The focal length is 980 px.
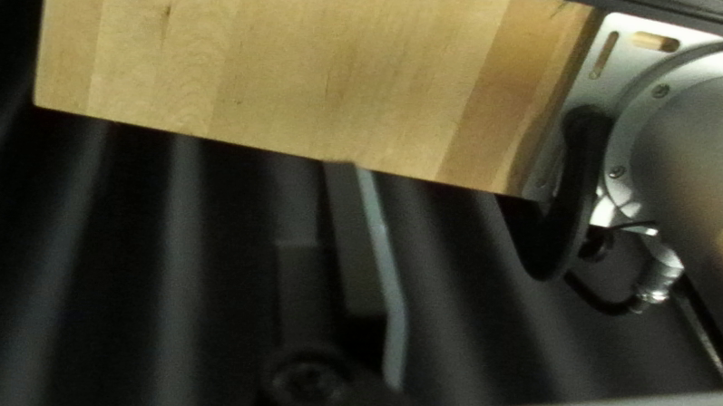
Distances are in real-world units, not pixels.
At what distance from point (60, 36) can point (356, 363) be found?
0.456m

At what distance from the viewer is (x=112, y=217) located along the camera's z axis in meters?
0.810

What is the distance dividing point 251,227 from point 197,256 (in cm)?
6.6

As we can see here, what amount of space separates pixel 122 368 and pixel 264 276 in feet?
0.514

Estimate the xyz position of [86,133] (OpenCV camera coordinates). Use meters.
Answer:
(-0.261, -0.066, 0.903)

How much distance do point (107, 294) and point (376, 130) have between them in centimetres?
28.5

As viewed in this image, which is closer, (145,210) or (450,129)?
(450,129)

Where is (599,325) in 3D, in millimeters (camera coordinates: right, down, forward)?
(192, 101, 840)

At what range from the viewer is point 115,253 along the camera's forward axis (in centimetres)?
77.6

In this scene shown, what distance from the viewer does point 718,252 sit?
0.484 meters

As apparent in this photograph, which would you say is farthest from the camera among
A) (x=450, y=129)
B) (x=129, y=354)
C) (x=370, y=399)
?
(x=129, y=354)

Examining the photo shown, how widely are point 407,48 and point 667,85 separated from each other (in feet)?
0.463

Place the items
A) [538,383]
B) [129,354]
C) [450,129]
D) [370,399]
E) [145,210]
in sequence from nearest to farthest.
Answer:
[370,399] < [450,129] < [129,354] < [538,383] < [145,210]

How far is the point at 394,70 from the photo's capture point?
554mm

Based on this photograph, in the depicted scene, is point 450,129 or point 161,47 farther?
point 450,129

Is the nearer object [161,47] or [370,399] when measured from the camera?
[370,399]

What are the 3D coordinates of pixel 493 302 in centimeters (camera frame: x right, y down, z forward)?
(10.6, 8.3, 83.3)

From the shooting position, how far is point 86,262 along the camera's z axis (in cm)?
75.9

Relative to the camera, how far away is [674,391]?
2.607 feet

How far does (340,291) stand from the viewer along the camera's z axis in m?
0.115

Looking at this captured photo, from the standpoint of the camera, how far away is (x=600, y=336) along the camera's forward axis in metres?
0.827

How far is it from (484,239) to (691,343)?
188mm

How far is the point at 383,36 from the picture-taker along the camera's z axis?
1.775ft
